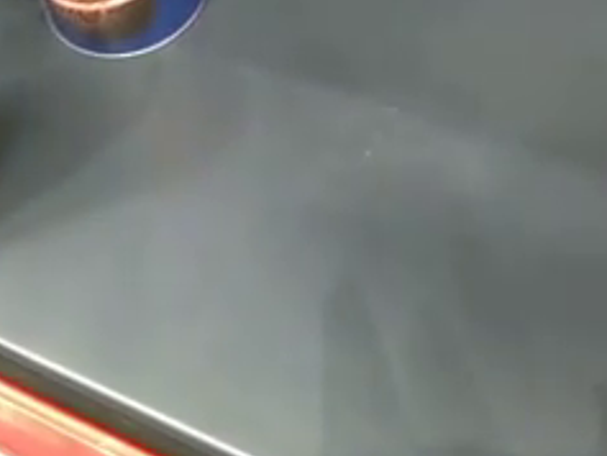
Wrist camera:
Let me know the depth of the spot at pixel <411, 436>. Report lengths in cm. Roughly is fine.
25 centimeters

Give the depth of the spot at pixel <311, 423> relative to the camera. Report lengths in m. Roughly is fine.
0.25 meters

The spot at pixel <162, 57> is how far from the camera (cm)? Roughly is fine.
32 centimeters

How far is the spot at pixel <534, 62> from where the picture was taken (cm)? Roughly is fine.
30 centimeters

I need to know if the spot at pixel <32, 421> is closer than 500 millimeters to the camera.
yes

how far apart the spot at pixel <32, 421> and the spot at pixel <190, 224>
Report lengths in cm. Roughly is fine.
8 centimeters

